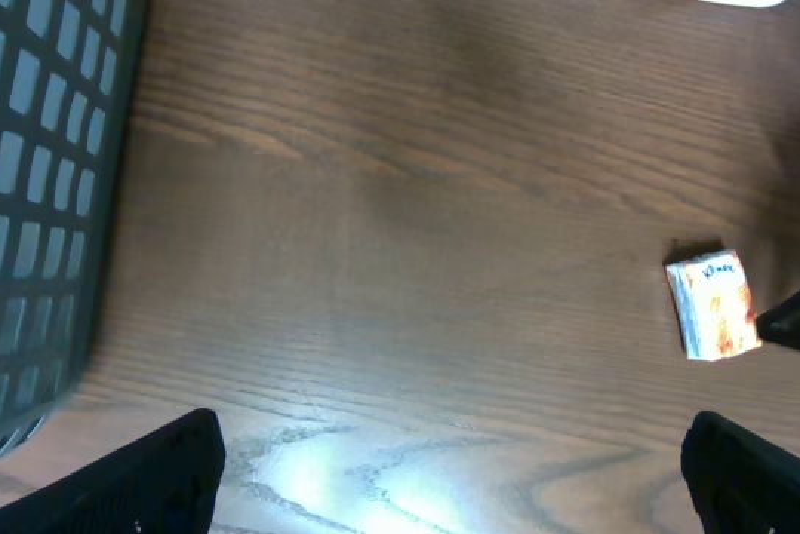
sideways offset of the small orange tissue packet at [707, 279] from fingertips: Right by 18 cm.
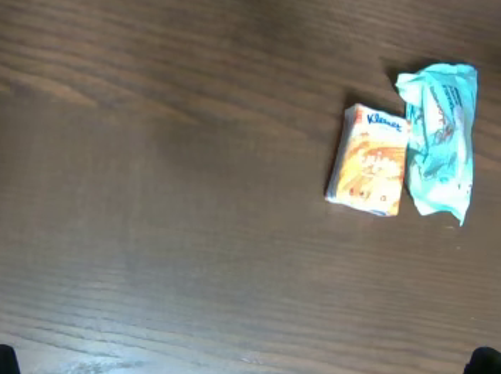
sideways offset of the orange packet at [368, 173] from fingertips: Right by 9 cm.
